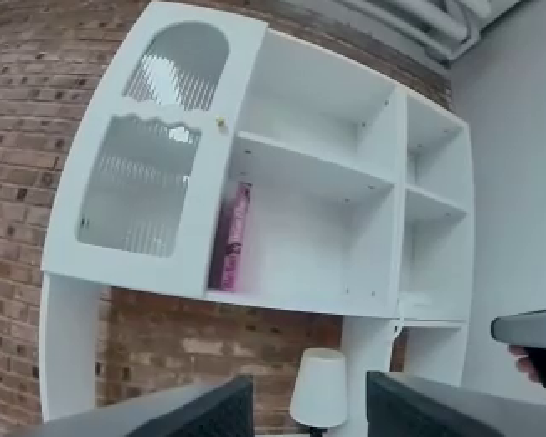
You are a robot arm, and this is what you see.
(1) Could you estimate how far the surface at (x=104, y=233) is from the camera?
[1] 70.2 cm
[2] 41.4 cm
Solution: 2
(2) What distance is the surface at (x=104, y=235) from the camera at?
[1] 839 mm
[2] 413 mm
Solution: 2
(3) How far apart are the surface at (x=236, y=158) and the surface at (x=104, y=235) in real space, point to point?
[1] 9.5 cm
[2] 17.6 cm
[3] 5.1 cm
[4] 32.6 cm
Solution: 4
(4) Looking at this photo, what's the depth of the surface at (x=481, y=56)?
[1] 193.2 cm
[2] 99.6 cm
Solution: 2
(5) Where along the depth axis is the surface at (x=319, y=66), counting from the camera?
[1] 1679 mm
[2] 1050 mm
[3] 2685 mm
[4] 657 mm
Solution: 4
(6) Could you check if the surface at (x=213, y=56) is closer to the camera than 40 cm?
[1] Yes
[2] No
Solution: 2
